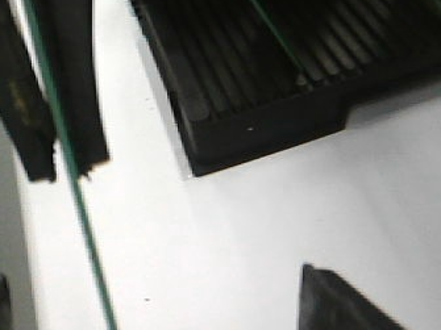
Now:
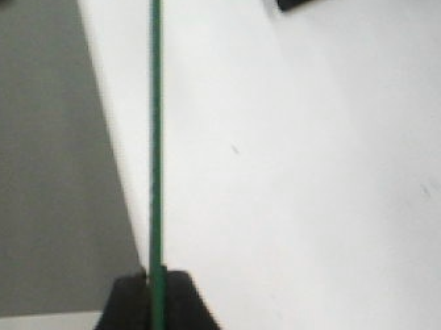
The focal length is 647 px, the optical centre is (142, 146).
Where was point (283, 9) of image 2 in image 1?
[195, 174]
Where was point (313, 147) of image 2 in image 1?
[211, 299]
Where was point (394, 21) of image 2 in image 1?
[284, 196]
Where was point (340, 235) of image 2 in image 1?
out of view
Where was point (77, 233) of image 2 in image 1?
out of view
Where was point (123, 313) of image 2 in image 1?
on the gripper
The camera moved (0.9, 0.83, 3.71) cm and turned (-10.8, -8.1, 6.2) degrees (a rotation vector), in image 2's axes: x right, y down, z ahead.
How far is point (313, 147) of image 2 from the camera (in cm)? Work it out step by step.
Same point in image 1: (211, 299)
Lens distortion: small
With the camera's turn undone = (211, 299) rotated by (10.8, 8.1, -6.2) degrees = (312, 163)
Parallax in y = 163 - 147 = 16 px
Pixels from centre = 163 - 146 = 17 px
Depth = (focal length × move down - pixels from centre × move ahead) / parallax = (647 × 0.83 - 17 × 3.71) / 16 = (537.01 - 63.07) / 16 = 473.94 / 16 = 29.6 cm
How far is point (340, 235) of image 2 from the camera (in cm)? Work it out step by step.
Same point in image 1: out of view, so can't triangulate
Depth by eye ≈ 26.8 cm
